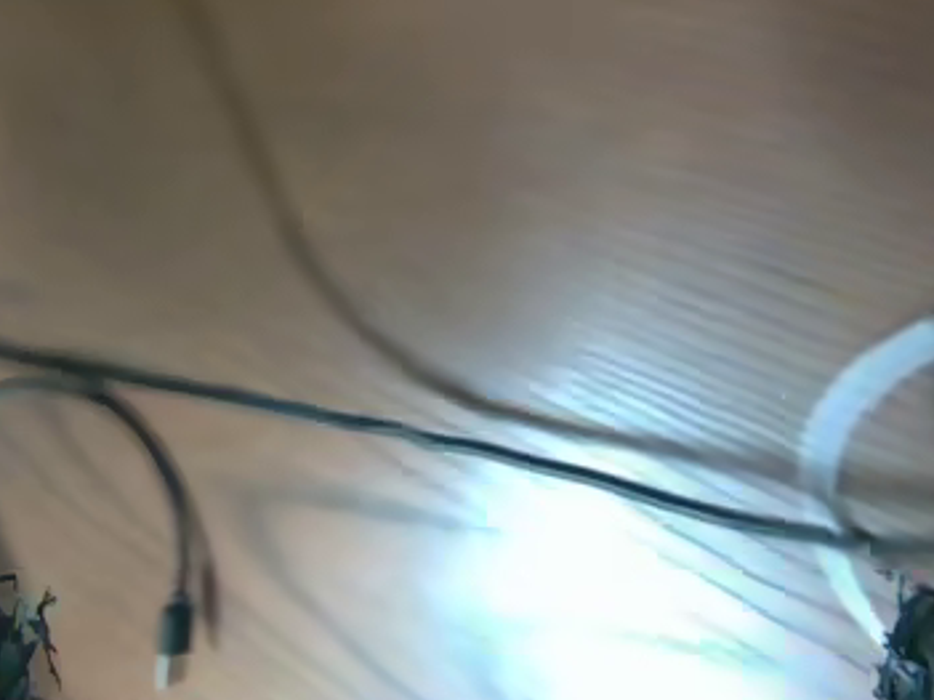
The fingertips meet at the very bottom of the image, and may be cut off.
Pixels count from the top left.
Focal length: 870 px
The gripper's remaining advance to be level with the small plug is 0.20 m.
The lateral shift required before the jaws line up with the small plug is 0.10 m left.
